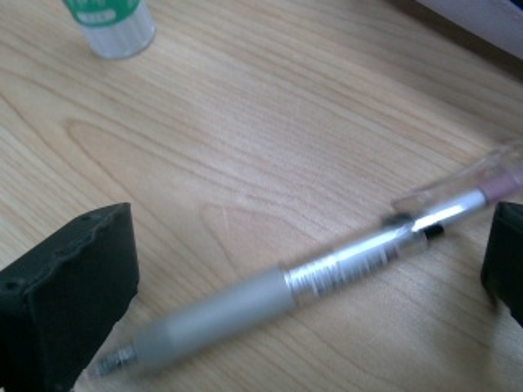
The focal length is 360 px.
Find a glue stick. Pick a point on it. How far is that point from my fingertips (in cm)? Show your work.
Where the fingertips would meet: at (308, 216), depth ≈ 11.2 cm
Glue stick: at (110, 20), depth ≈ 11.8 cm
Ahead = object depth - fingertip depth = 11.8 - 11.2 = 0.6 cm
Right of the fingertips ≈ -6.6 cm
Down from the fingertips ≈ -6.5 cm
Distance = sqrt(ahead^2 + right^2 + down^2) = sqrt(0.6^2 + (-6.6)^2 + (-6.5)^2) = 9.3 cm
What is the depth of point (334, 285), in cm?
9.0
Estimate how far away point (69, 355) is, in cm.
6.2
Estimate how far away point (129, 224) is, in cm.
8.3
